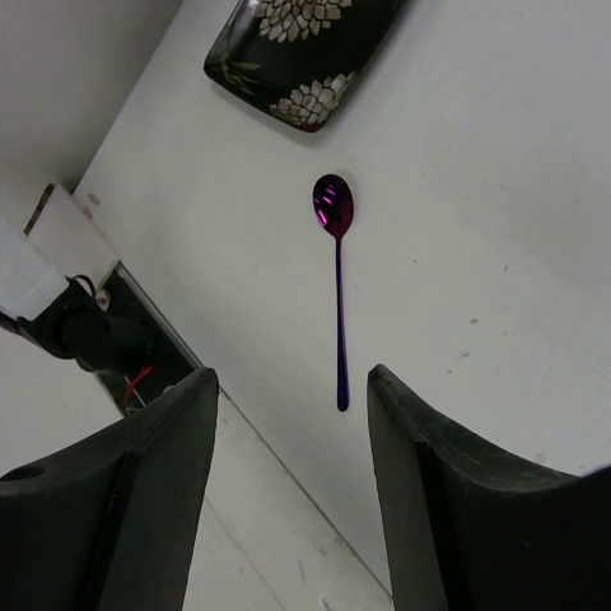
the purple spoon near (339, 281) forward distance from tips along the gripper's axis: 22.8 cm.
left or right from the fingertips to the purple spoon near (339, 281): Right.
